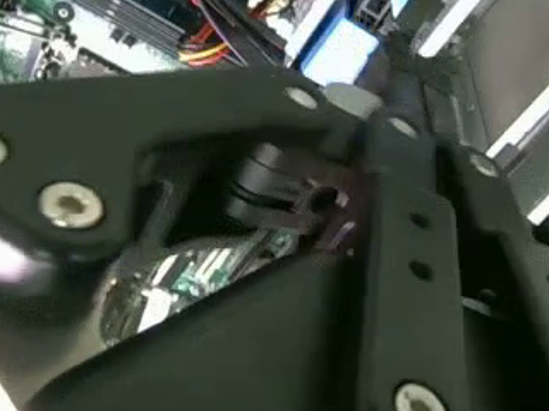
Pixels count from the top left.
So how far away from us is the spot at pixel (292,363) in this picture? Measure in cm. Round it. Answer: 7 centimeters.
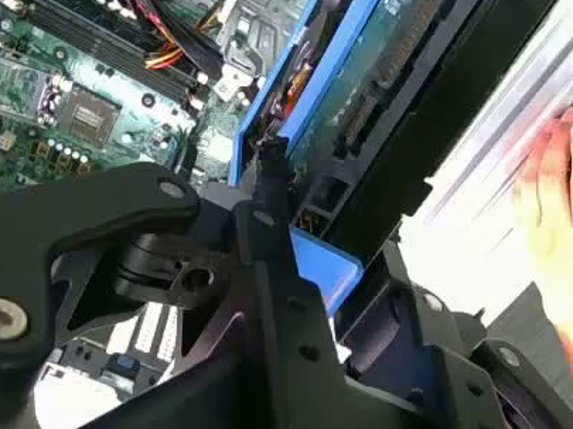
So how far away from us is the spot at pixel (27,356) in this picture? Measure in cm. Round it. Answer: 6 centimeters.
